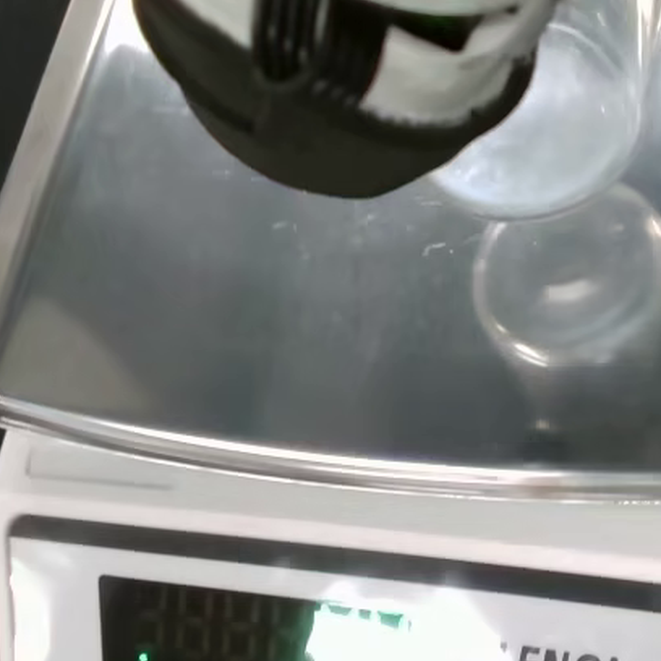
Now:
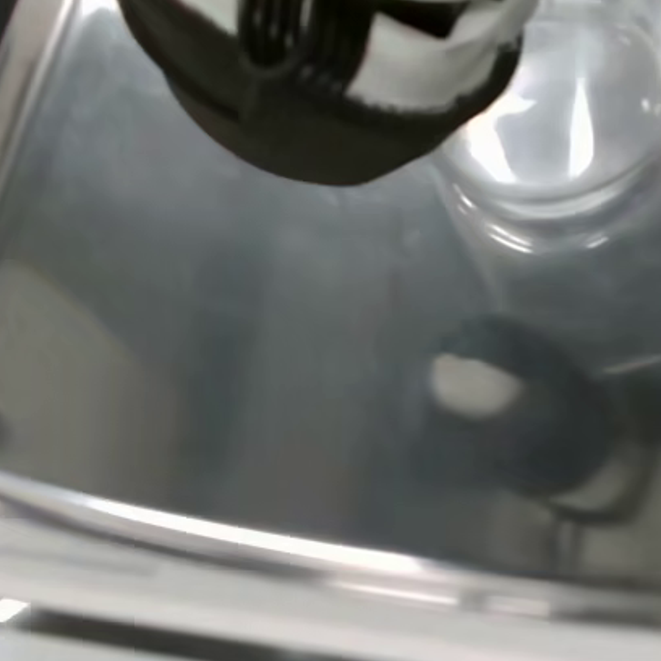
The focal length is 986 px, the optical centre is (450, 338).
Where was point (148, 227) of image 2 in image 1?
[162, 219]
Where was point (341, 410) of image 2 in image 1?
[315, 356]
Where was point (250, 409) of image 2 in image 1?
[244, 357]
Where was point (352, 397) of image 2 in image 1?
[324, 346]
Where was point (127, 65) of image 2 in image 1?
[143, 91]
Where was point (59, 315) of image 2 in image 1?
[92, 289]
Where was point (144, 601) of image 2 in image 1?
[163, 512]
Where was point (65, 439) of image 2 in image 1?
[100, 384]
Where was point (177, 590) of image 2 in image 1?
[189, 502]
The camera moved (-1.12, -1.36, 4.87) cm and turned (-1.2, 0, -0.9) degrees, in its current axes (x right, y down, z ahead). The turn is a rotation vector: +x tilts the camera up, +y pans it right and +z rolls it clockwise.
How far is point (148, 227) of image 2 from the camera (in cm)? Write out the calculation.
In image 1: (162, 219)
Lens distortion: small
With the camera's turn undone = (162, 219) rotated by (1.2, 0, 0.9) degrees = (163, 193)
Shift in y = 193 - 227 = -34 px
Pixels from centre = 193 - 338 = -145 px
Depth = (focal length * move down - pixels from centre * move ahead) / shift = (986 * (-1.36) - (-145) * 4.87) / (-34) = (-1340.96 - (-706.15)) / (-34) = -634.81 / (-34) = 18.7 cm
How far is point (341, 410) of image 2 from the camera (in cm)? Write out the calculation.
In image 1: (315, 356)
Lens distortion: small
With the camera's turn undone = (315, 356) rotated by (1.2, 0, 0.9) degrees = (315, 333)
Shift in y = 333 - 410 = -77 px
Pixels from centre = 333 - 338 = -5 px
Depth = (focal length * move down - pixels from centre * move ahead) / shift = (986 * (-1.36) - (-5) * 4.87) / (-77) = (-1340.96 - (-24.35)) / (-77) = -1316.61 / (-77) = 17.1 cm
